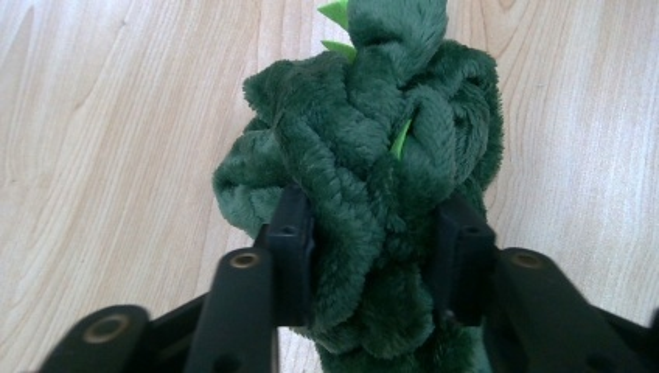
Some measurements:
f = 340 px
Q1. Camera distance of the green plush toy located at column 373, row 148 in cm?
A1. About 8.8 centimetres.

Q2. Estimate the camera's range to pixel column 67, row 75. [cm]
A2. About 19.8 centimetres.

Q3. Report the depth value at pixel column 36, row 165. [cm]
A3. About 19.5 centimetres.

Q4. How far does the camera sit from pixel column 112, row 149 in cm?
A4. About 19.1 centimetres.

